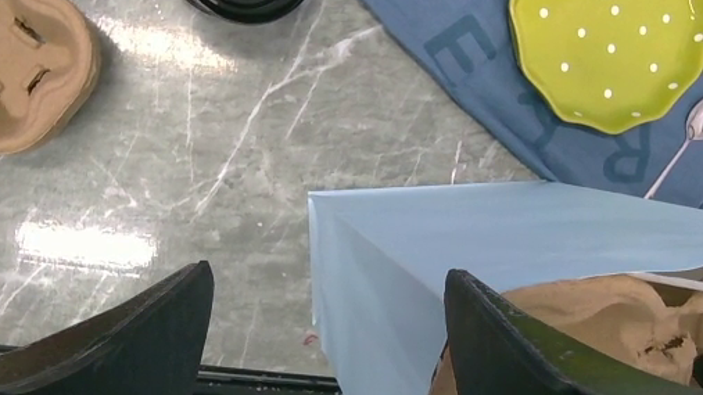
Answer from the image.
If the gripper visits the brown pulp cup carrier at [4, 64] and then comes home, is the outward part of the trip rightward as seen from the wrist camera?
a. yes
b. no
b
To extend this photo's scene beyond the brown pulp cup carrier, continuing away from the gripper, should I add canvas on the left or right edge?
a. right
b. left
b
